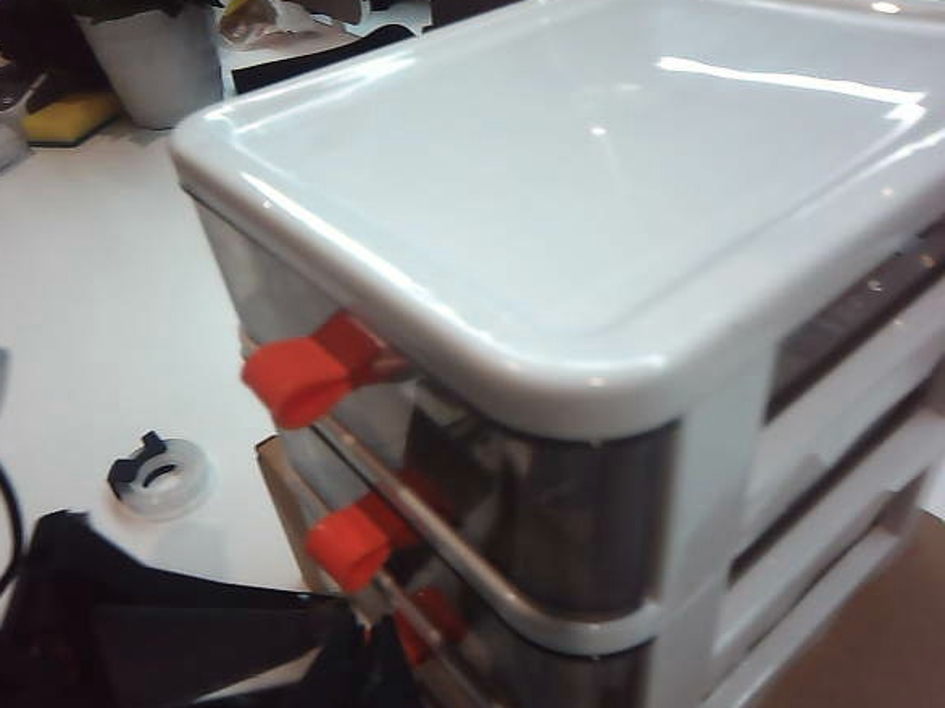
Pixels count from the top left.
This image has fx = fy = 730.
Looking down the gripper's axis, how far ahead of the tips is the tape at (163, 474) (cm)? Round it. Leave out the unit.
27

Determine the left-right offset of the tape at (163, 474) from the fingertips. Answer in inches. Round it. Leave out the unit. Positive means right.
-6

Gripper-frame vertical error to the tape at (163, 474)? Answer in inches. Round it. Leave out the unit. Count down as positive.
8

